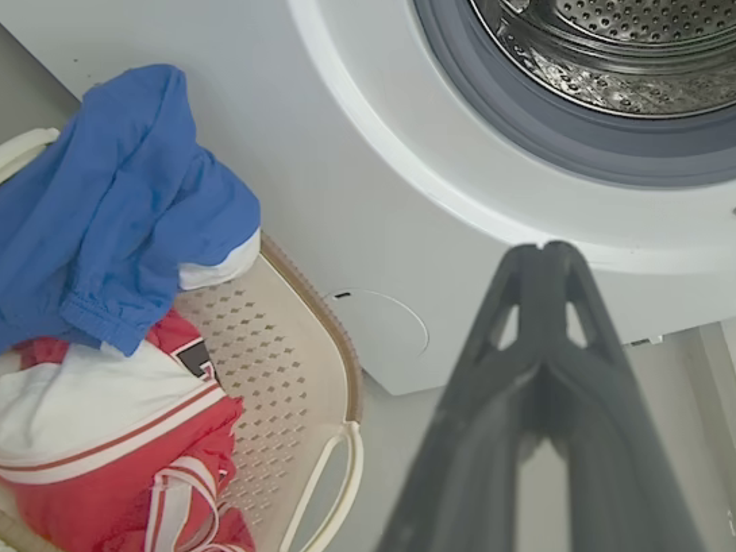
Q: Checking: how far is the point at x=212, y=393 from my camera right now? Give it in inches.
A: Maybe 20.3 inches.
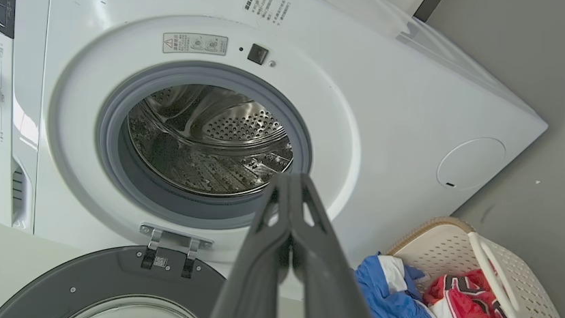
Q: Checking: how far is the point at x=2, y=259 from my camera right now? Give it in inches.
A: Maybe 45.7 inches.
